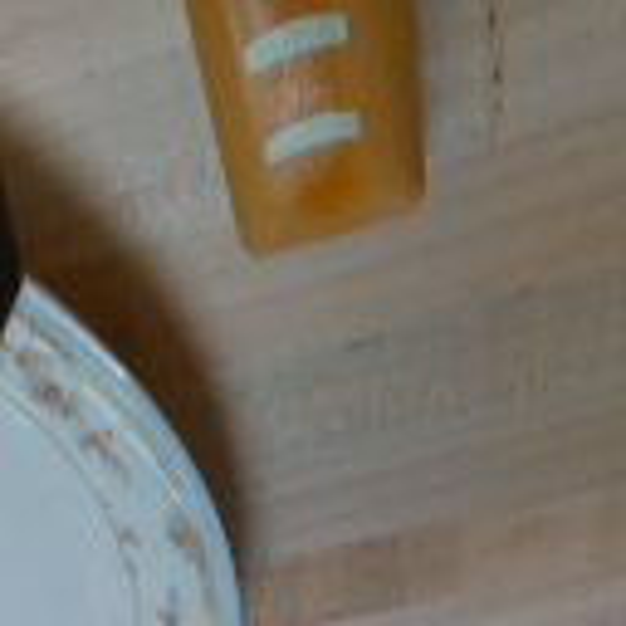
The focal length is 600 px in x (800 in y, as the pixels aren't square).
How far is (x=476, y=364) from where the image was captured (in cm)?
19.2

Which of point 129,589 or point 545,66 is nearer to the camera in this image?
point 545,66

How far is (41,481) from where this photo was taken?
0.199m

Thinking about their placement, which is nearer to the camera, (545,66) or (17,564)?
(545,66)

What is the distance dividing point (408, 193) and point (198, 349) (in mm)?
80

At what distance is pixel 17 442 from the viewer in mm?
191

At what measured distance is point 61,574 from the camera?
0.219 metres

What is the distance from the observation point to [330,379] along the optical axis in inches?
7.62

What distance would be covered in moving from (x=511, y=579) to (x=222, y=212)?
6.30 inches

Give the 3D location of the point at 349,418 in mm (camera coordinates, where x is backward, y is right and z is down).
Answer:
(-201, 12, 27)

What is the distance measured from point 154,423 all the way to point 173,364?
0.80 inches

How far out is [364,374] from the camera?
0.193m

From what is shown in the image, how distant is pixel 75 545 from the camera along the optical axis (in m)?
0.212

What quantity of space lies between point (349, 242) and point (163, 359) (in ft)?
0.215

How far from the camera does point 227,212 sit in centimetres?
17.0

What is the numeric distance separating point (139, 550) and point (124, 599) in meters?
0.024

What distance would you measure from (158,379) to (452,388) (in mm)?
95

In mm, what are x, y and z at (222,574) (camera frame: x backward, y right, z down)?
(-199, -30, 65)

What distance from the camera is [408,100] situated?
141 millimetres

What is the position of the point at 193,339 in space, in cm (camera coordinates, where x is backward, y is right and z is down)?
(-18.7, -3.7, 0.7)
